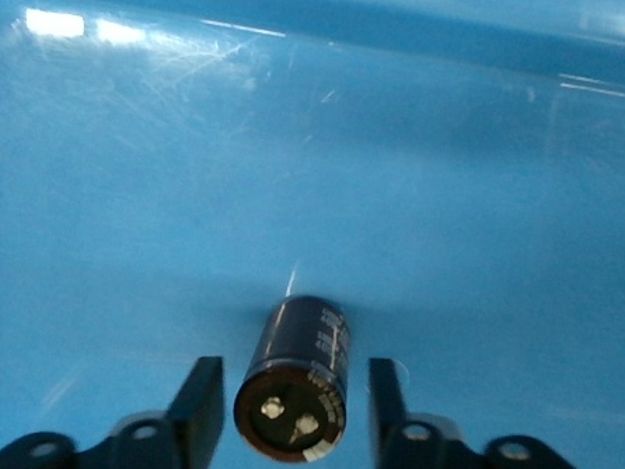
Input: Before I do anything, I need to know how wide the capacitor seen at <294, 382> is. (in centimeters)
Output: 2.7 centimeters
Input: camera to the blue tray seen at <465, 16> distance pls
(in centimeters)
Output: 13.5 centimeters
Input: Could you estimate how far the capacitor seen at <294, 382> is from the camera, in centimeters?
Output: 13.8 centimeters
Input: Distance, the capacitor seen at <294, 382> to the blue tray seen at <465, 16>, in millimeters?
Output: 102 millimeters
